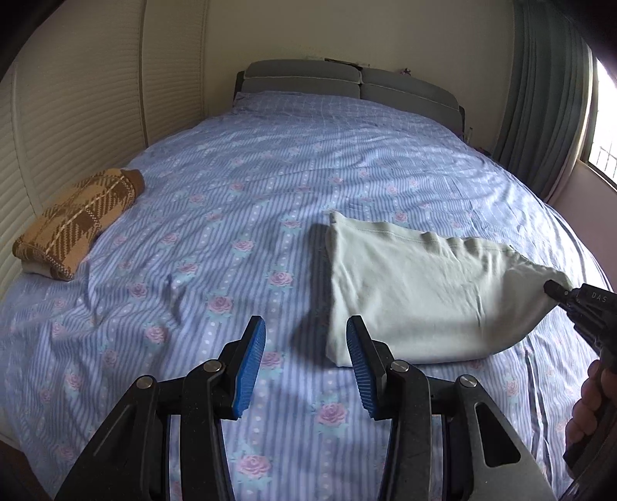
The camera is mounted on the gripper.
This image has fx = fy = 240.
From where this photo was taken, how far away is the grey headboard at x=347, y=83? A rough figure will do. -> 1401 mm
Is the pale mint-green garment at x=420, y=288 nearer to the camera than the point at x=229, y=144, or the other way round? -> The pale mint-green garment at x=420, y=288
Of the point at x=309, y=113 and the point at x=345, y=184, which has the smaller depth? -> The point at x=345, y=184
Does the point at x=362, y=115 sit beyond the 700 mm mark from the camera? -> Yes
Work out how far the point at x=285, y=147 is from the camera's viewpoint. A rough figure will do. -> 525 mm
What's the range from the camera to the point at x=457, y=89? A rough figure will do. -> 1418 mm
